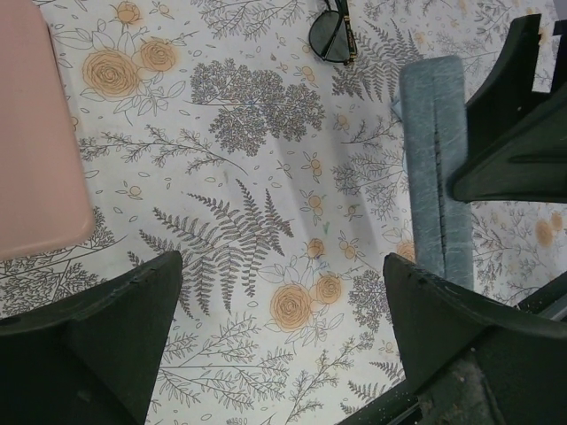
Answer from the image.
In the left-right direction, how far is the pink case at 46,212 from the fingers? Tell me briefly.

Looks like 14.3 cm to the left.

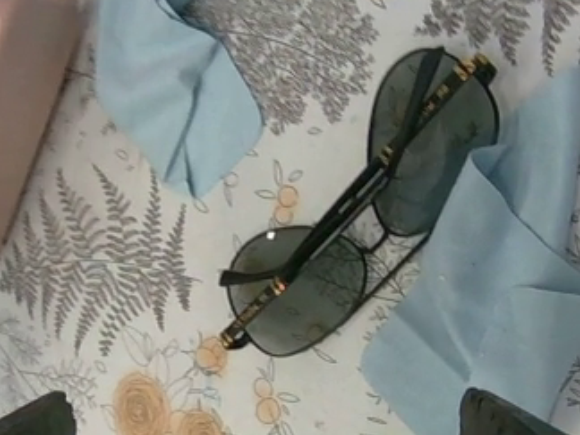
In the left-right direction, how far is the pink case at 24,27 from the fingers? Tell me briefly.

Looks like 11.7 cm to the left.

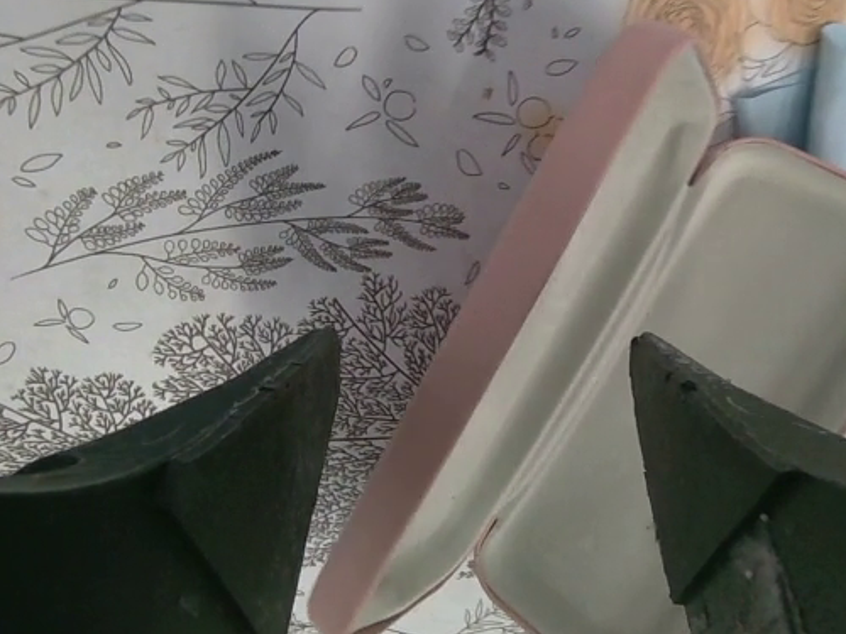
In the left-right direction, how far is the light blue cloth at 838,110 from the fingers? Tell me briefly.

Looks like 10.7 cm to the right.

